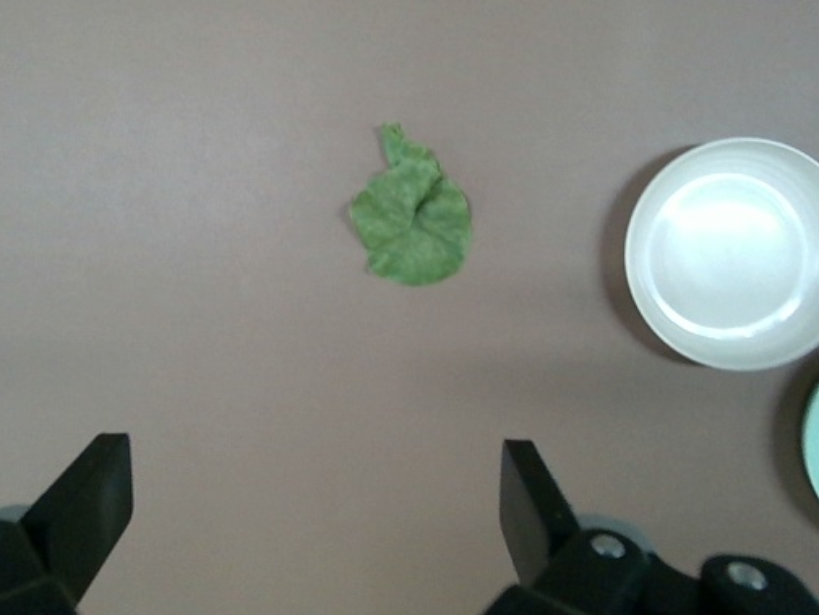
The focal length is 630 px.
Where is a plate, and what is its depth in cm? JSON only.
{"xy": [743, 234], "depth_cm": 55.0}
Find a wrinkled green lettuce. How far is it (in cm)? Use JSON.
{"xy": [411, 216], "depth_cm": 55.1}
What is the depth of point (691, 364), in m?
0.559
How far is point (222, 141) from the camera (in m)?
0.565
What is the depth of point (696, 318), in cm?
55.0
